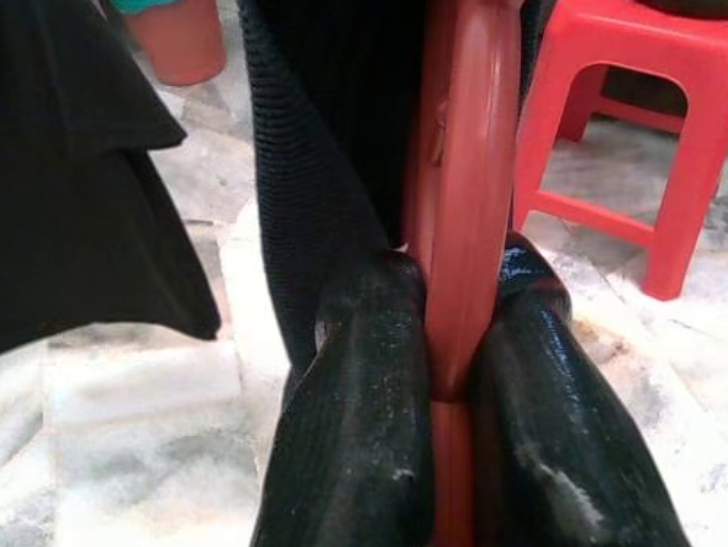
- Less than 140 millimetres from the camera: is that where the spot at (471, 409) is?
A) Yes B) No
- A)
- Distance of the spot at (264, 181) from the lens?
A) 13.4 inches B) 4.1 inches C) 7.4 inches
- B)
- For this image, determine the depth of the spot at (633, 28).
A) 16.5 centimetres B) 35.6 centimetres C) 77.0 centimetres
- C)
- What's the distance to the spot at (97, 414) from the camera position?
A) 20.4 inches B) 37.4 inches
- B)
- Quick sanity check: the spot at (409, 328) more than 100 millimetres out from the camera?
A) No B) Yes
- A)
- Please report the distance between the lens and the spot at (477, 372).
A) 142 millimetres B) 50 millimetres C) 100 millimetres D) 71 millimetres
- D)
